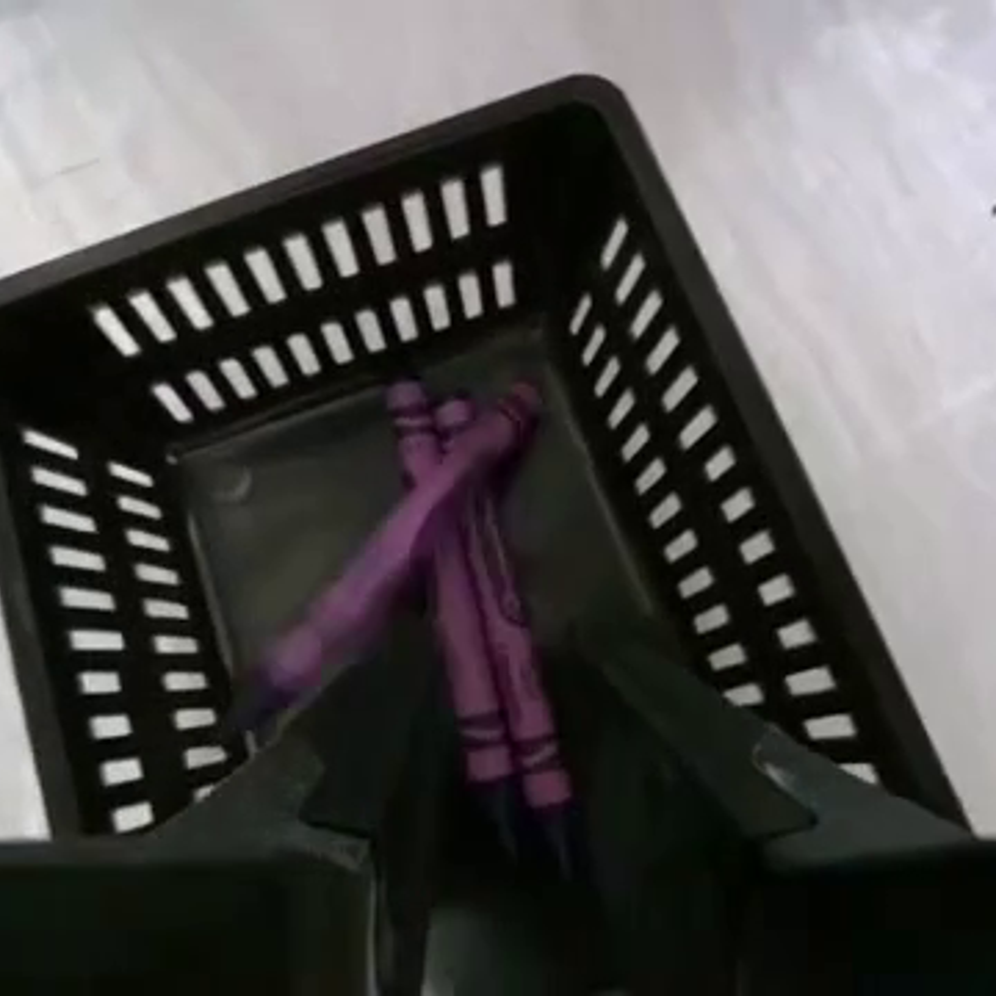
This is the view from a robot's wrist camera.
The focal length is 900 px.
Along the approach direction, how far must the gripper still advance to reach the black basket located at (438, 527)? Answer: About 62 millimetres.
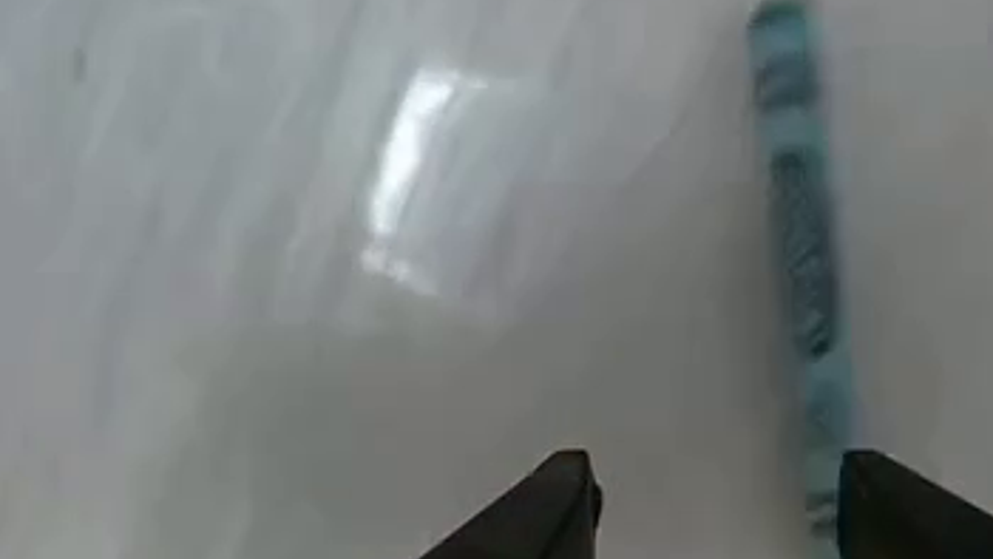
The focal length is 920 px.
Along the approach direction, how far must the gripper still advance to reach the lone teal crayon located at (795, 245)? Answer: About 24 millimetres.
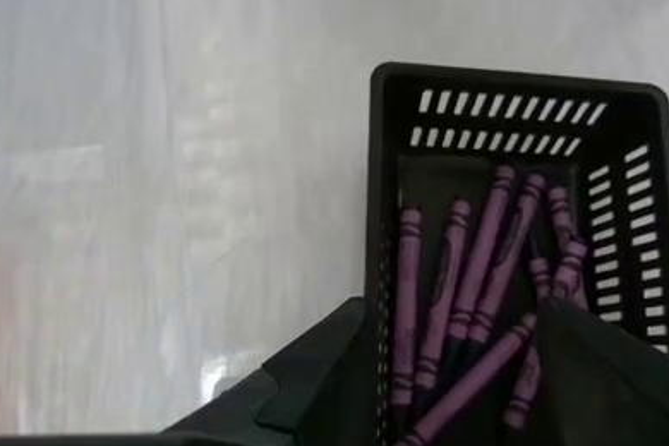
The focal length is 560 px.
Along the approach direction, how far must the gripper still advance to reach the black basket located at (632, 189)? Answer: About 115 millimetres.
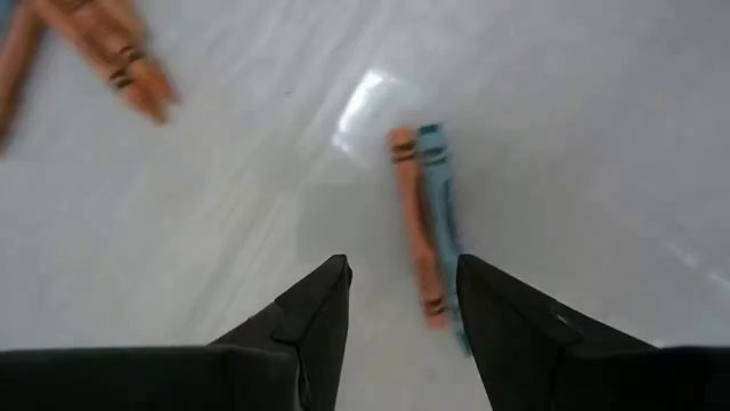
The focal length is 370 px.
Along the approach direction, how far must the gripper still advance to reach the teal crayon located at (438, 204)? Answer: About 26 millimetres.
